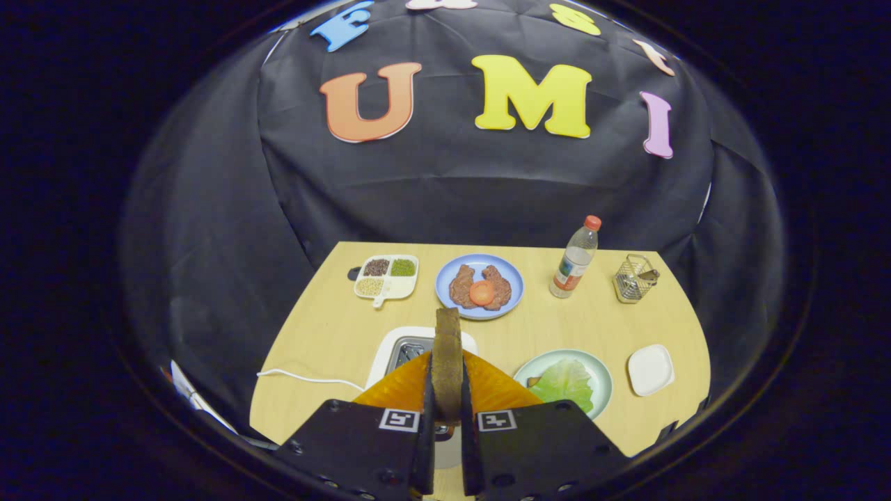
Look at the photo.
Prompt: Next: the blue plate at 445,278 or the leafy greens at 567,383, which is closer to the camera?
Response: The leafy greens

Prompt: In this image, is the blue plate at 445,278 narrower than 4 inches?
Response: No

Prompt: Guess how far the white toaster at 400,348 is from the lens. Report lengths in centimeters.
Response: 23.8 centimeters

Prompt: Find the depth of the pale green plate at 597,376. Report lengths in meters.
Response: 0.286 meters

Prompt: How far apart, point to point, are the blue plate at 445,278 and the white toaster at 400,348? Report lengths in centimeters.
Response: 29.2 centimeters

